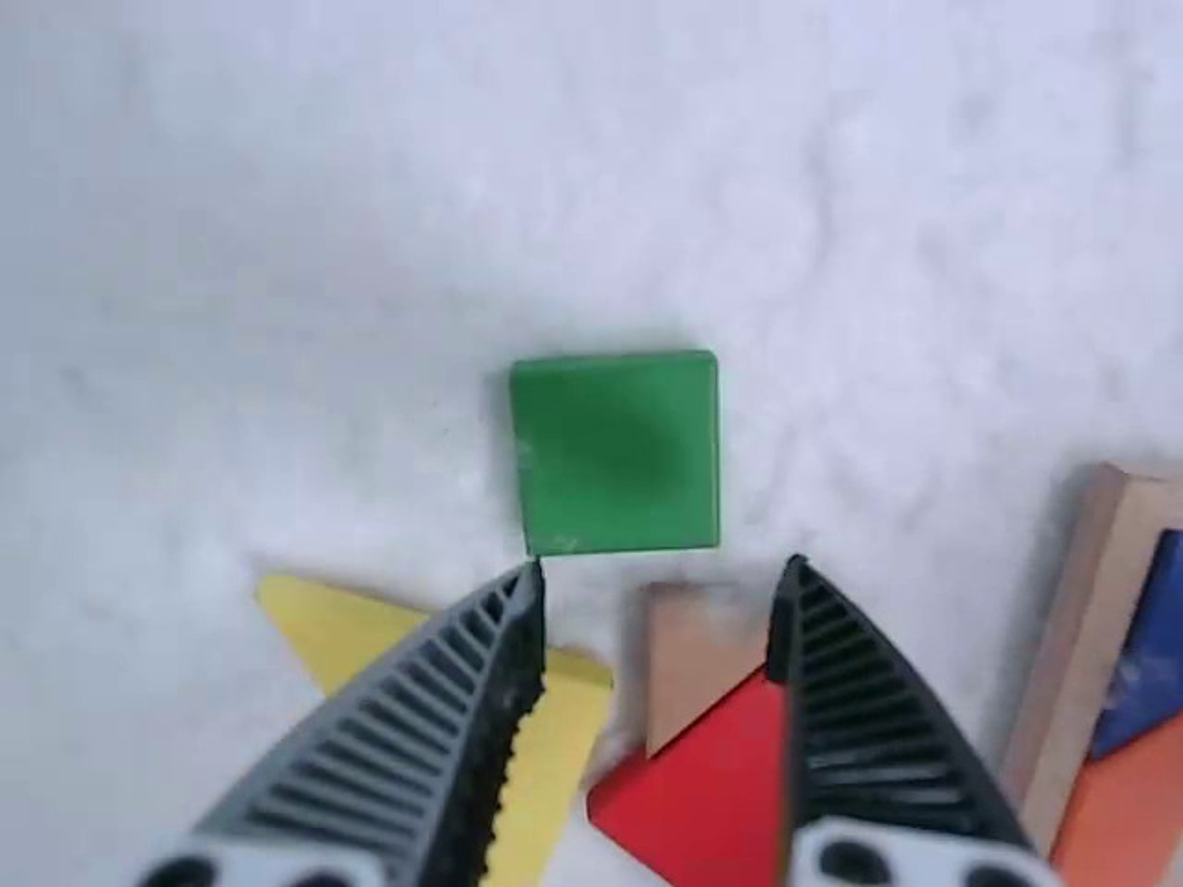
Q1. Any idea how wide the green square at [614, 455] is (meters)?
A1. 0.036 m

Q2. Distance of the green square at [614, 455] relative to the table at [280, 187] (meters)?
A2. 0.073 m

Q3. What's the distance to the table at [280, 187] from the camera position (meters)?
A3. 0.141 m

